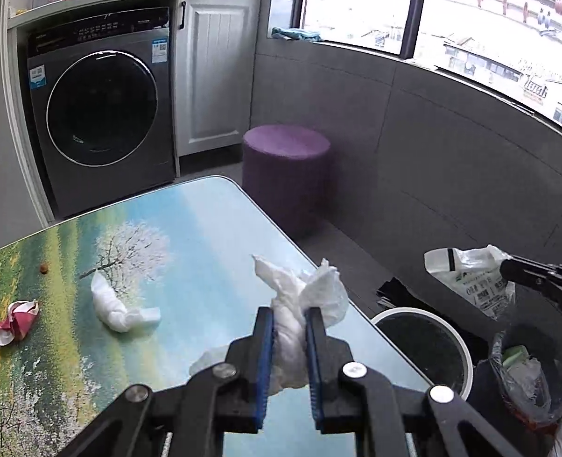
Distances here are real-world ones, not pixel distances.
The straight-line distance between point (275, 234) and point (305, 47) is 938 millimeters.
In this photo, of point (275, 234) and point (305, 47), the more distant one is point (305, 47).
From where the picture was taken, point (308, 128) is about 1111 millimeters away.
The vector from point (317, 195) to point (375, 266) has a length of 338 millimeters.
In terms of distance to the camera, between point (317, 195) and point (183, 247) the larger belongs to point (317, 195).
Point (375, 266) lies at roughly 1011 millimeters from the camera.
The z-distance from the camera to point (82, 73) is 767 millimeters.
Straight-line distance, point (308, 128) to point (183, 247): 920 millimeters.
